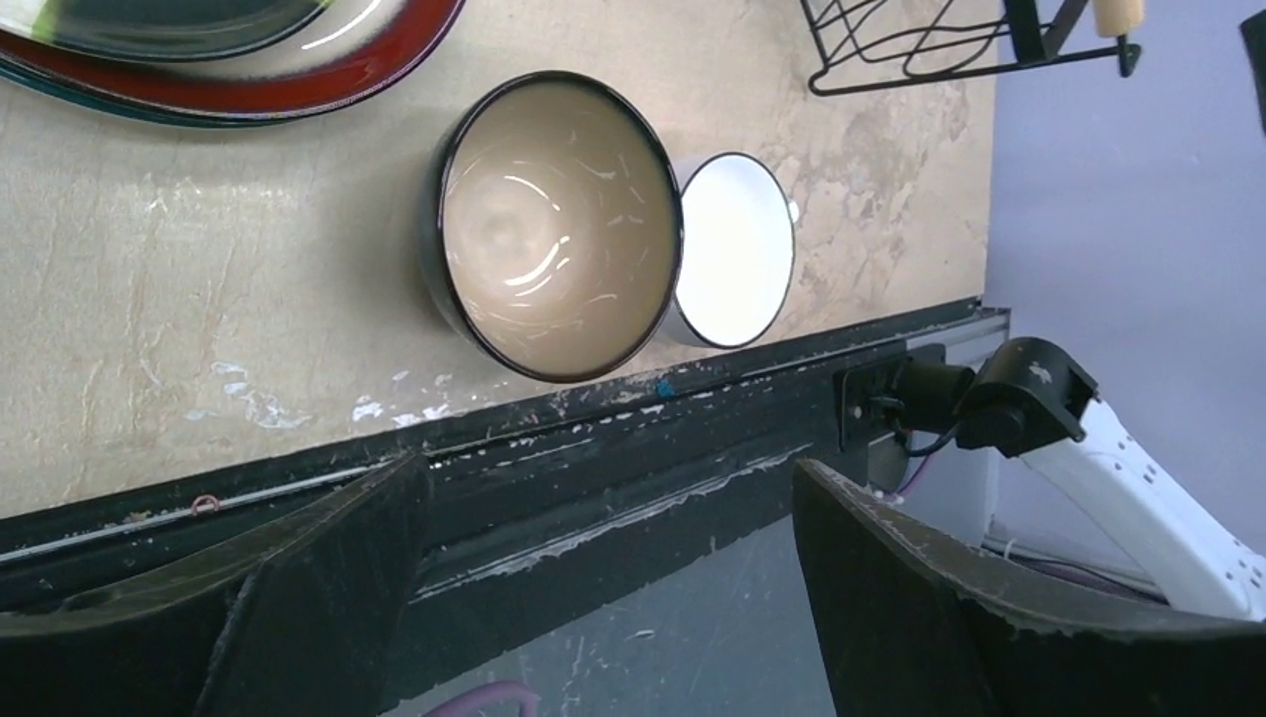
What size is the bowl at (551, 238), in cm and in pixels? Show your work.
True size ≈ 12.1 cm
Edges: (551, 72), (551, 381)
Size in pixels = 381 − 72 = 309 px
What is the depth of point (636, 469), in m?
0.388
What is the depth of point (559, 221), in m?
0.320
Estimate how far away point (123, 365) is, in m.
0.220
